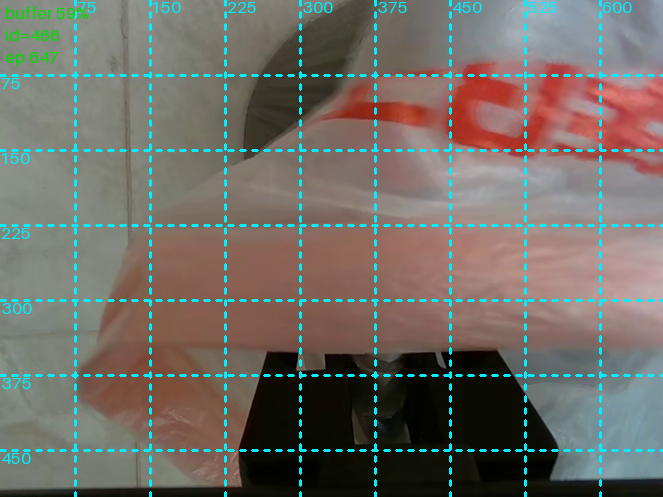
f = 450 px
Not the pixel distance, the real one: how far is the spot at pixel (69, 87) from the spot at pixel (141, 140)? 0.053 m
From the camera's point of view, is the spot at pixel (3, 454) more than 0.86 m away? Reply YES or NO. NO
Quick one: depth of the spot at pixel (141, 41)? 0.293 m
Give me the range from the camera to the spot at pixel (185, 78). 0.310 m
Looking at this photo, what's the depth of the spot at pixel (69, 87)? 0.286 m
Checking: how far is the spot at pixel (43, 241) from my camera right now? 0.310 m
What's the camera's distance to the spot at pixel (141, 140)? 0.312 m
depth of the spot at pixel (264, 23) 0.317 m
